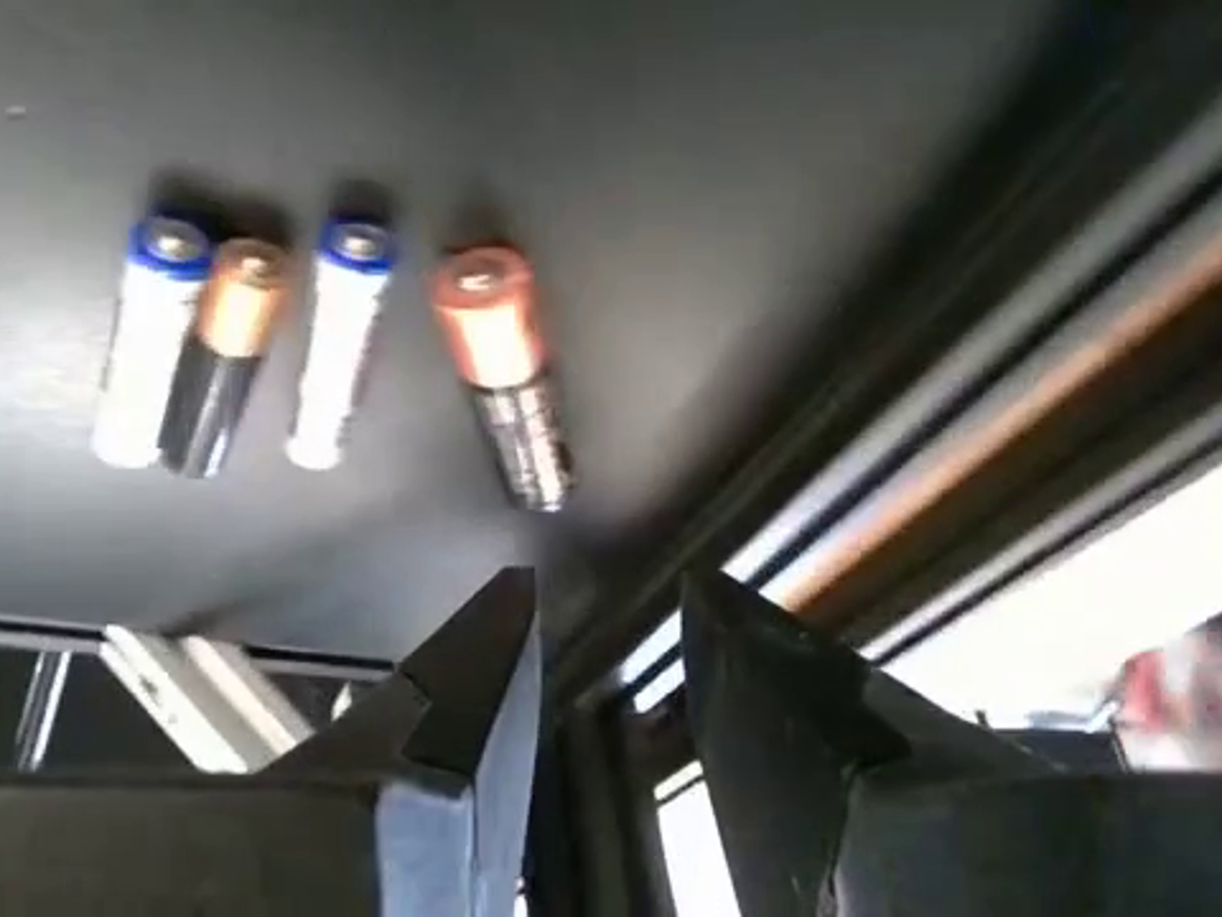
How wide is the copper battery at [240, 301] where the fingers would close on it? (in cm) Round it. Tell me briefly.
1 cm wide.

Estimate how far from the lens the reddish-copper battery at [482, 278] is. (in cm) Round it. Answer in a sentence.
The reddish-copper battery at [482, 278] sits about 12 cm away.

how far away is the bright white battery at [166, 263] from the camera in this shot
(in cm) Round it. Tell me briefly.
Roughly 10 cm from the viewpoint.

